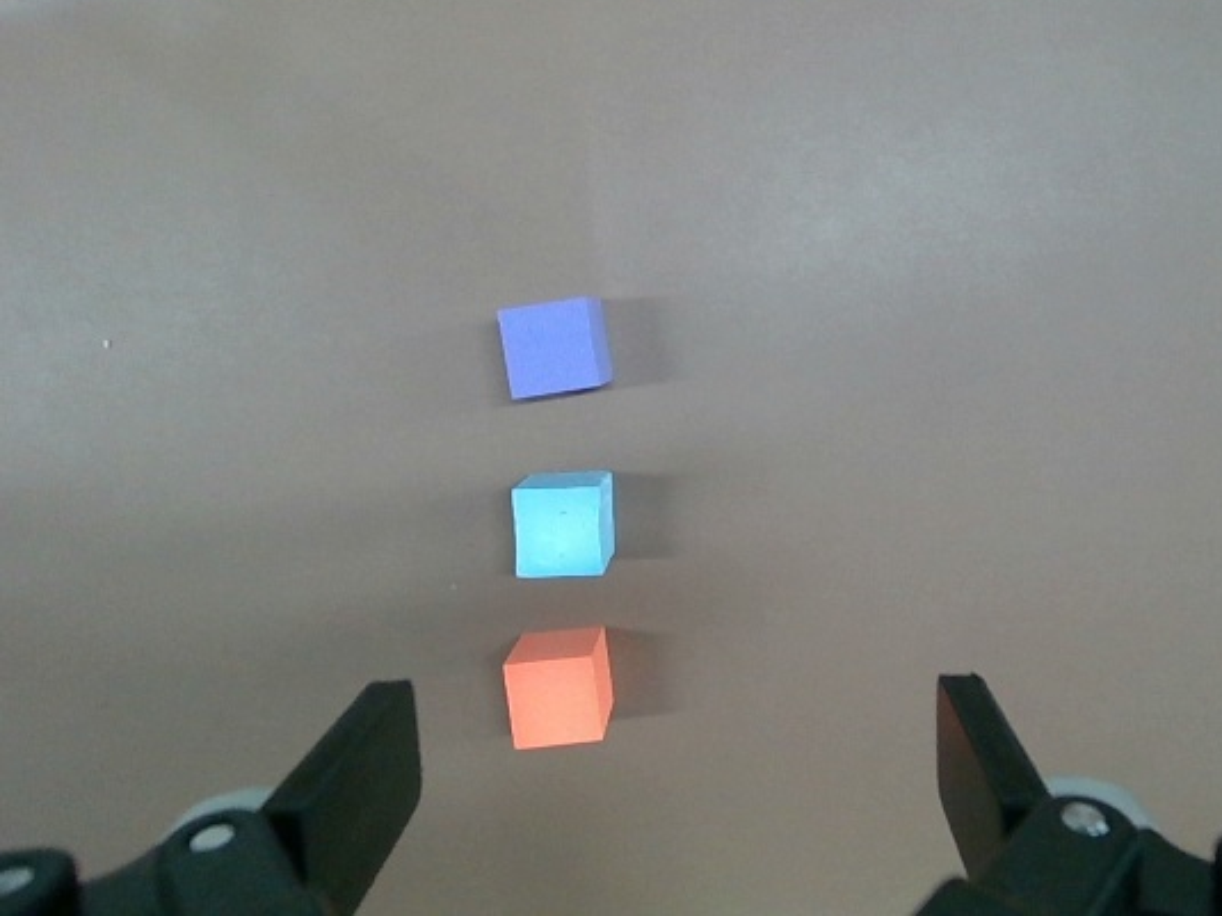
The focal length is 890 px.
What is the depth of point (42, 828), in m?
0.676
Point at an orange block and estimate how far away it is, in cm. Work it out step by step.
Location: (556, 670)
Endpoints: (552, 630), (565, 744)
Size in the image = √((565 - 552)² + (744 - 630)²) = 115 px
True size ≈ 7.9 cm
Depth = focal length · true size / size in the image = 890 · 7.9 / 115 = 61.1 cm
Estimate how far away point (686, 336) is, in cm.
64.3
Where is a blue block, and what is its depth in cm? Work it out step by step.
Location: (556, 343)
Endpoints: (506, 355), (605, 340)
Size in the image = √((605 - 506)² + (355 - 340)²) = 100 px
True size ≈ 6.6 cm
Depth = focal length · true size / size in the image = 890 · 6.6 / 100 = 58.7 cm
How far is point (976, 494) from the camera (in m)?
0.648
